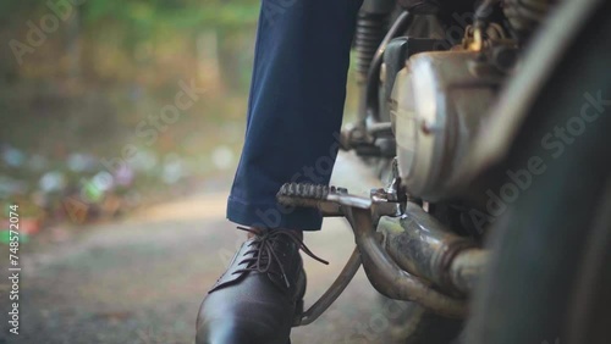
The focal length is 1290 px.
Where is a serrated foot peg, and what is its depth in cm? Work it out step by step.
Pixel: (320, 198)
Edge pixels: (278, 193), (370, 204)
Size in the image = sqrt((370 - 278)**2 + (204 - 193)**2) = 93 px
Physical size ~ 12.7 cm
Depth = focal length * physical size / size in the image = 1290 * 12.7 / 93 = 176.2 cm
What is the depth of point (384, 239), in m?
1.749
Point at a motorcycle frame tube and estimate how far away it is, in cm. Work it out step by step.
Pixel: (395, 273)
Edge pixels: (343, 211), (461, 317)
Size in the image = sqrt((461 - 343)**2 + (317 - 211)**2) = 159 px
Physical size ~ 20.5 cm
Depth = focal length * physical size / size in the image = 1290 * 20.5 / 159 = 166.3 cm
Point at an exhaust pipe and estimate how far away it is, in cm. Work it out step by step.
Pixel: (431, 250)
Edge pixels: (380, 218), (477, 278)
Size in the image = sqrt((477 - 380)**2 + (278 - 218)**2) = 114 px
Physical size ~ 13.9 cm
Depth = focal length * physical size / size in the image = 1290 * 13.9 / 114 = 157.3 cm
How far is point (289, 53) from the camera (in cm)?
186.8
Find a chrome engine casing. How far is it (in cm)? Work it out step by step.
Pixel: (439, 116)
Edge pixels: (413, 195), (461, 50)
Size in the image = sqrt((461 - 413)**2 + (195 - 50)**2) = 153 px
Physical size ~ 17.8 cm
Depth = focal length * physical size / size in the image = 1290 * 17.8 / 153 = 150.1 cm
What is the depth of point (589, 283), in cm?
124.2
